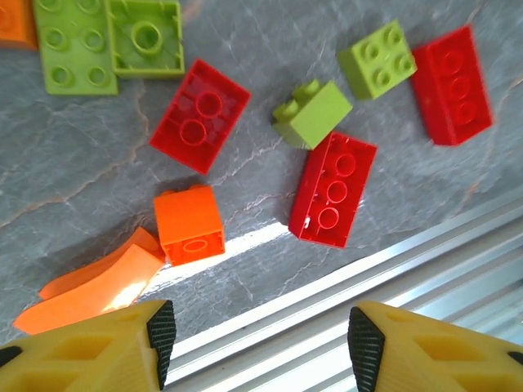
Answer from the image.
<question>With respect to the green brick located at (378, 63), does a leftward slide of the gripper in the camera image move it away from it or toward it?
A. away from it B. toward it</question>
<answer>A</answer>
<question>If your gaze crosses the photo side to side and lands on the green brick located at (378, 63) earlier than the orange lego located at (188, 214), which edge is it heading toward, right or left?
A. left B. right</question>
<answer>A</answer>
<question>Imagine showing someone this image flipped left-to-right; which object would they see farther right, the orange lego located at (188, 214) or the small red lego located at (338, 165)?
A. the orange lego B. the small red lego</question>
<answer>A</answer>
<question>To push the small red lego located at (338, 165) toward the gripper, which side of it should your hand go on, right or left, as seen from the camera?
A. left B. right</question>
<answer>B</answer>
